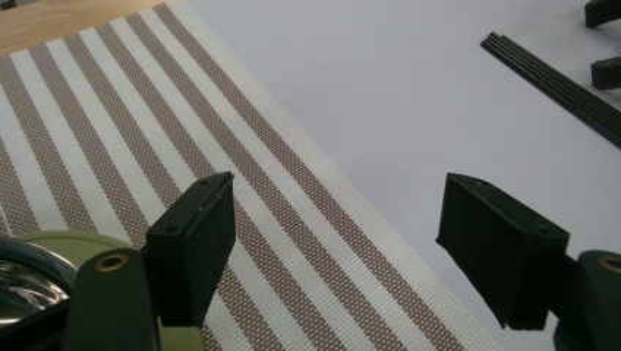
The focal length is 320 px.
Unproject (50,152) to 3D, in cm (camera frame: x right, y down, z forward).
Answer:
(-15.4, -1.4, 18.6)

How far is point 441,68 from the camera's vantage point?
0.802ft

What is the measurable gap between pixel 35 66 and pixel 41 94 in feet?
0.091

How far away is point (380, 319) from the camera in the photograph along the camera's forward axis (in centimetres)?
15.5

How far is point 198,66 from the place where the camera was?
22.7 centimetres

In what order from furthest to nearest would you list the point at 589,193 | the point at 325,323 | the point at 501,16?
the point at 501,16
the point at 589,193
the point at 325,323

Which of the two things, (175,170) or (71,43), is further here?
(71,43)

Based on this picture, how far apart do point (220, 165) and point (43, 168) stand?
100 millimetres

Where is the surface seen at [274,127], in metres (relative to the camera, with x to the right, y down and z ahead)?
(-0.023, -0.031, 0.206)

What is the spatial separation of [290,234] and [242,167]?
0.166 feet

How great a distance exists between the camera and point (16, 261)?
11.0 cm

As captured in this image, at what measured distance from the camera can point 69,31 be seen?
0.846 ft

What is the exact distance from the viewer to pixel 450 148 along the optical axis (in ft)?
0.684

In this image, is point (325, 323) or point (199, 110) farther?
point (199, 110)

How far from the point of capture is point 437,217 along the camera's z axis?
184 millimetres

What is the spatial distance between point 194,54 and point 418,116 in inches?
6.59

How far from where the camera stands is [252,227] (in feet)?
0.567

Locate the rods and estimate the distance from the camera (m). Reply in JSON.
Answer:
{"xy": [557, 84], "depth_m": 0.241}
